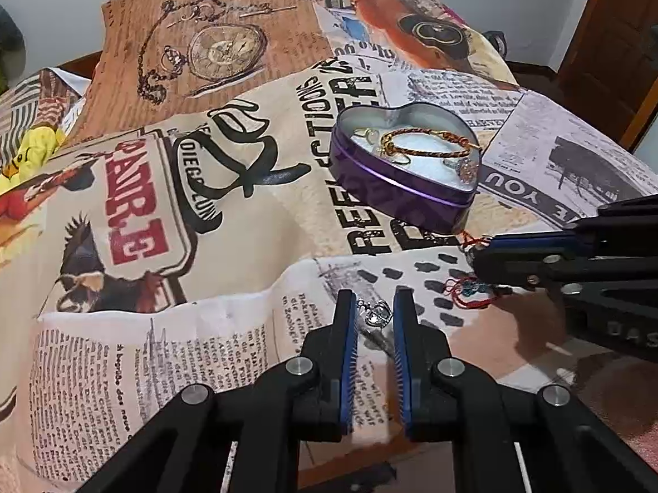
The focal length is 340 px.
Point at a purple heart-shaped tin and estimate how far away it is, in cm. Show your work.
Position in the image: (404, 191)
Edge pixels: (331, 141), (478, 180)
Size in pixels = √((478 − 331)² + (180 − 141)²) = 152 px
Physical size ≈ 9.2 cm
Distance from the camera = focal length × physical size / size in pixels = 340 × 9.2 / 152 = 20.6 cm
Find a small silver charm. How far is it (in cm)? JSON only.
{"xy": [375, 314], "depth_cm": 15.2}
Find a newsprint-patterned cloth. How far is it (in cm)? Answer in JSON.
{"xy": [154, 358], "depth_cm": 12.3}
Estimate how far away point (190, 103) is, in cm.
39.6
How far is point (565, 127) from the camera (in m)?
0.33
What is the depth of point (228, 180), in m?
0.23
